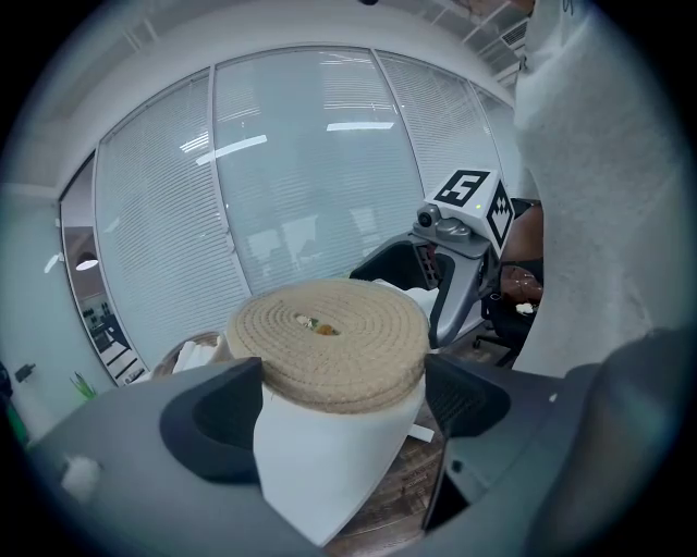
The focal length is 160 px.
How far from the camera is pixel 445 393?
0.062m

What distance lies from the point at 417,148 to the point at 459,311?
113.6 cm

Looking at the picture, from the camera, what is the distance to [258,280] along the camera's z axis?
754 millimetres

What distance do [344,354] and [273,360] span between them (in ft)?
0.136

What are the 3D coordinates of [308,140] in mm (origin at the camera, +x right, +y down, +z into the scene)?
(-206, -686, 672)

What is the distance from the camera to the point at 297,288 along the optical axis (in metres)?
0.142

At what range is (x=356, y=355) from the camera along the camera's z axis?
0.298ft

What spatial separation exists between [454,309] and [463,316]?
0.61 inches

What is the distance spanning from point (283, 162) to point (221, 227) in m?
0.434

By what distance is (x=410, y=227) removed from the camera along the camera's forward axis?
2.988 feet

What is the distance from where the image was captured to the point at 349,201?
0.793 m

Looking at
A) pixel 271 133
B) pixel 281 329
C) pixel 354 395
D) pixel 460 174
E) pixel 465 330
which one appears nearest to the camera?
pixel 354 395

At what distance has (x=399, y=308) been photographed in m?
0.117

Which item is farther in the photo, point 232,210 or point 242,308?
point 232,210

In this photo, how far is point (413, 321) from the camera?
10.7 centimetres

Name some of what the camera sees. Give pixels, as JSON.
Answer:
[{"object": "basket", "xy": [196, 354]}]

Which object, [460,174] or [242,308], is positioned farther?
[460,174]

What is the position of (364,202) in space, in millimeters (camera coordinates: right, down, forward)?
(75, -389, 813)
